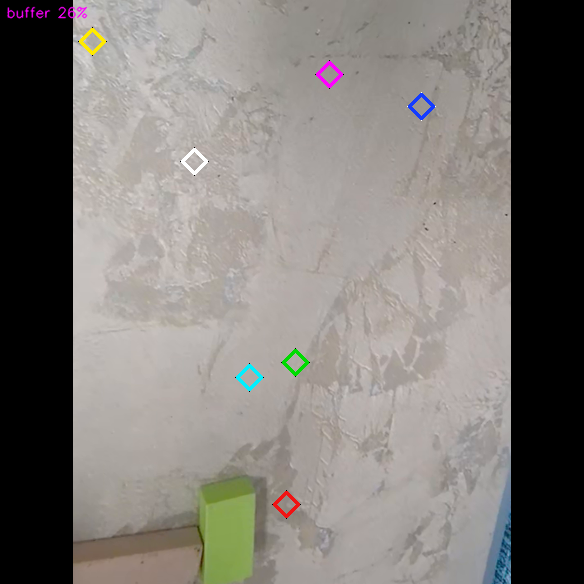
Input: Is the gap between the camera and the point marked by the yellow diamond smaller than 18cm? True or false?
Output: False
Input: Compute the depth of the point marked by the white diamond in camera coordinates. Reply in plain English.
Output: The depth is 29.0cm.
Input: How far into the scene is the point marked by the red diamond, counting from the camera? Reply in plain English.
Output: 40.9cm from the camera.
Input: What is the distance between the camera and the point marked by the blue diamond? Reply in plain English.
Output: The camera is 32.7cm from the point marked by the blue diamond.
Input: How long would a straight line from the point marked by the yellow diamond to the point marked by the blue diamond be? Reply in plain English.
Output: Estimated: 18.4cm.
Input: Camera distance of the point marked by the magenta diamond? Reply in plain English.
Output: That's 29.7cm.
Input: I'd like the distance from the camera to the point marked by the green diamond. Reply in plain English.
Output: Estimated at 36.7cm.
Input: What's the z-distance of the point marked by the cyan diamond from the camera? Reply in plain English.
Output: 35.9cm.
